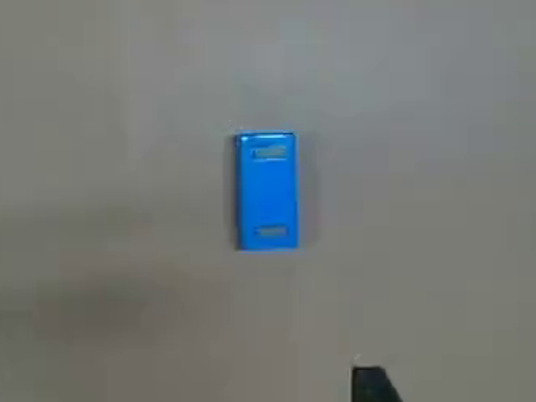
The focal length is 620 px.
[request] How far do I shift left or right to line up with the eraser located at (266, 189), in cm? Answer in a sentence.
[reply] The arm's lateral step to align the jaws with the eraser located at (266, 189) is 6.0 cm to the right.
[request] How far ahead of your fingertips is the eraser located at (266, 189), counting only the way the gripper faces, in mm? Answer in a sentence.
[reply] Along the tool axis, the eraser located at (266, 189) sits beyond the tool tip by 413 mm.
